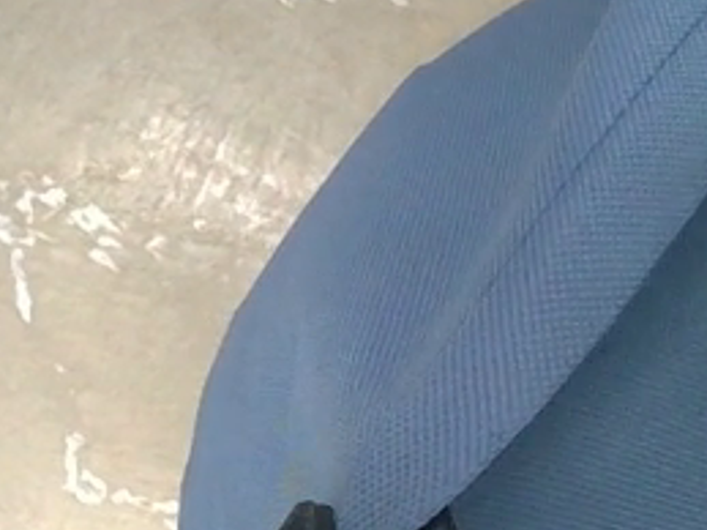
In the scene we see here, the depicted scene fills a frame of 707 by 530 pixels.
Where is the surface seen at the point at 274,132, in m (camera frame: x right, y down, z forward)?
(-0.019, -0.033, 0.302)

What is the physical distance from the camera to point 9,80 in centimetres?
30.5

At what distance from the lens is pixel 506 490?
20.2 centimetres

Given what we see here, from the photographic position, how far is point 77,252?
12.01 inches

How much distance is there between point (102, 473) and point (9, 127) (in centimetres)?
9.1

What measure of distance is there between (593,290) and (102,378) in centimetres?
18.5

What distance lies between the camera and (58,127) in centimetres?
30.5

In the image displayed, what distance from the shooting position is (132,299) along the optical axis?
0.304 m

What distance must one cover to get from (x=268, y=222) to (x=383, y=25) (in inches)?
2.26

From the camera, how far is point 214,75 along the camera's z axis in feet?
0.992

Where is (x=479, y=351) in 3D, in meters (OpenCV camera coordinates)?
(0.015, 0.011, 0.142)

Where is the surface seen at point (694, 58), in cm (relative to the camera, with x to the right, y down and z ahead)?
(4.8, -2.9, 16.4)

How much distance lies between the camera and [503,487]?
20.2 centimetres

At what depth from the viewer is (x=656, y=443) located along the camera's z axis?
0.697 feet

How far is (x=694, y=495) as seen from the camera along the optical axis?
0.212m

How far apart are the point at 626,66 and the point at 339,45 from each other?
0.482 feet
